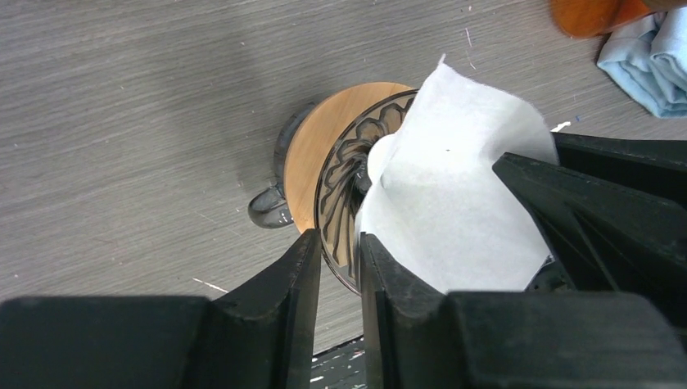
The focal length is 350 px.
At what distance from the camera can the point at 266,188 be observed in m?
0.31

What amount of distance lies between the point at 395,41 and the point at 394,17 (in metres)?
0.02

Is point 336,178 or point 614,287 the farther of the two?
point 336,178

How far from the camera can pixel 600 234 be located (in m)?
0.13

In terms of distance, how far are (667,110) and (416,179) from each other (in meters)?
0.42

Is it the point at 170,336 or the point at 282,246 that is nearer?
the point at 170,336

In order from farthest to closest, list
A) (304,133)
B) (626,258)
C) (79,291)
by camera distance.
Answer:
(79,291) → (304,133) → (626,258)

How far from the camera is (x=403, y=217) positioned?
0.558 ft

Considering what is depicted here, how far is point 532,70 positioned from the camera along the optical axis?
35.9 cm

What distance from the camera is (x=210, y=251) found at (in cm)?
31.1

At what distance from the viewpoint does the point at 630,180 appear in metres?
0.14

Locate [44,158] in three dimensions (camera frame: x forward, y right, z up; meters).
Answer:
(0.260, -0.223, 0.027)

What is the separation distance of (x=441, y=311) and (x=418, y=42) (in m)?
0.32

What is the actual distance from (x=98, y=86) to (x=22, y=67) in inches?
1.80

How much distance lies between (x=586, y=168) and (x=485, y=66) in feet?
0.75

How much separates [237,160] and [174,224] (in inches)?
2.99

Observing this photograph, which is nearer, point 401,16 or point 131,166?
point 131,166

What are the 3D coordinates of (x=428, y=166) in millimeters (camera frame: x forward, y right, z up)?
(164, 39, 13)

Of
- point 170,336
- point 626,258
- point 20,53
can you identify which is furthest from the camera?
point 20,53

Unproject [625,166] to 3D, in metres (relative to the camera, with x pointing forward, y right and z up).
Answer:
(0.133, 0.107, 0.011)

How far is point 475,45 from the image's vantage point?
1.100 ft

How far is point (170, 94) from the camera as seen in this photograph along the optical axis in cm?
27.4

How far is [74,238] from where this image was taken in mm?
278
